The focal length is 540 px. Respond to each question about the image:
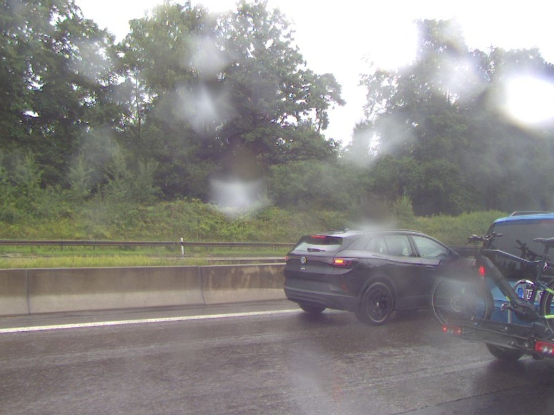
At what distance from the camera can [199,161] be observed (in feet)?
169

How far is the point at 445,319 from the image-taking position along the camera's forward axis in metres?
5.89

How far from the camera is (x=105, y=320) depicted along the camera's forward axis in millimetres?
8452

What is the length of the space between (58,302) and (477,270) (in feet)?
22.8

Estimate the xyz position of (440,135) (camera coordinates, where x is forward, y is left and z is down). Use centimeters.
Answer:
(6731, -1917, -815)

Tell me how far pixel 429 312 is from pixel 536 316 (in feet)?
3.46

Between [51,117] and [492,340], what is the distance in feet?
157

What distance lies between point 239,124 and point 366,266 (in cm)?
5176

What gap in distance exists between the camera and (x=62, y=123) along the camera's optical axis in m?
47.7

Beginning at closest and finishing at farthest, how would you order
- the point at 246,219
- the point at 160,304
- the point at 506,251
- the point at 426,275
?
the point at 506,251 → the point at 426,275 → the point at 160,304 → the point at 246,219

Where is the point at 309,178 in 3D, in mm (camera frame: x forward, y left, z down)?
(64471, -3619, -3226)

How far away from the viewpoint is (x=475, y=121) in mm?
72394

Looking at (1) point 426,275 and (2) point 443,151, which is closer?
(1) point 426,275

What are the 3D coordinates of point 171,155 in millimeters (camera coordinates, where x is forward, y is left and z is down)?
(55698, 11038, -5246)

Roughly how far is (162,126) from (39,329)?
1697 inches

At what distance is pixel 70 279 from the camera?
31.1 ft

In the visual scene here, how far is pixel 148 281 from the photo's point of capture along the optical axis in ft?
34.3

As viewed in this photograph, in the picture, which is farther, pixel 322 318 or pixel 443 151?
pixel 443 151

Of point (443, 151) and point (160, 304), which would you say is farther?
point (443, 151)

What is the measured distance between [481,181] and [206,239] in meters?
52.2

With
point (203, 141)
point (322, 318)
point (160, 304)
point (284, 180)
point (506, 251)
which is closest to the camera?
point (506, 251)

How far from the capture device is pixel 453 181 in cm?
7031

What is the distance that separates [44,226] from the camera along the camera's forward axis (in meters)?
33.6
